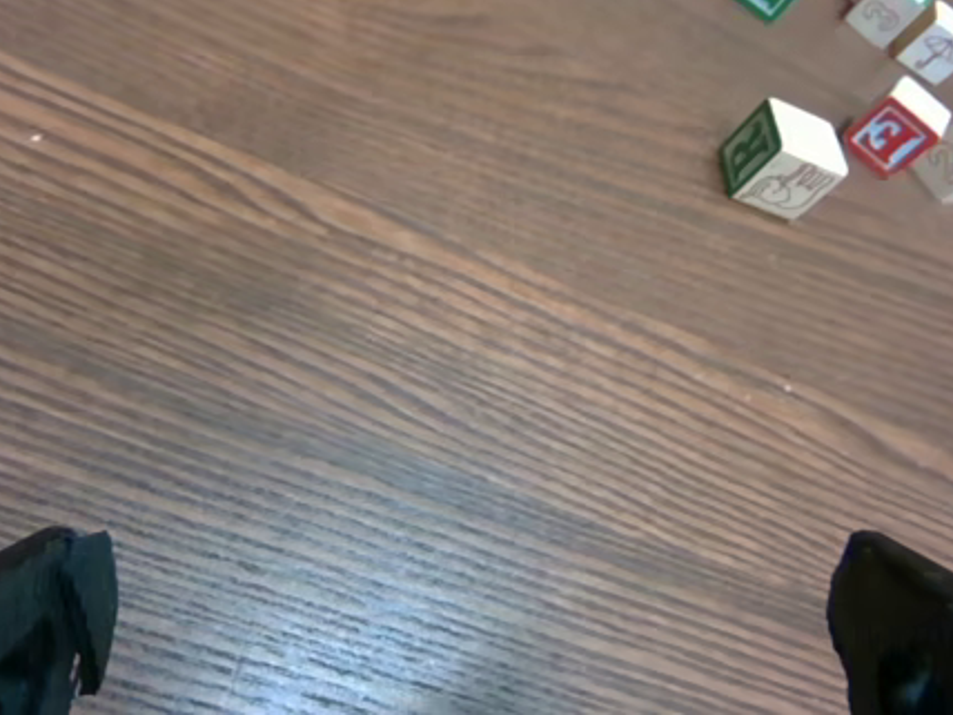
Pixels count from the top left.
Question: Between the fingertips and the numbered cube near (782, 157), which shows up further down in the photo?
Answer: The fingertips.

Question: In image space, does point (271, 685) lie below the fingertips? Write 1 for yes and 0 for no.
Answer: 1.

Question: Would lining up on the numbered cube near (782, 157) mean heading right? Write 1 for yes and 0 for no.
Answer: 1

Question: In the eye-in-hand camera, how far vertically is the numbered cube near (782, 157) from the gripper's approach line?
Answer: 0.9 centimeters up.

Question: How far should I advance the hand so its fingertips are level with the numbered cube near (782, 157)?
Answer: 18.9 centimeters.

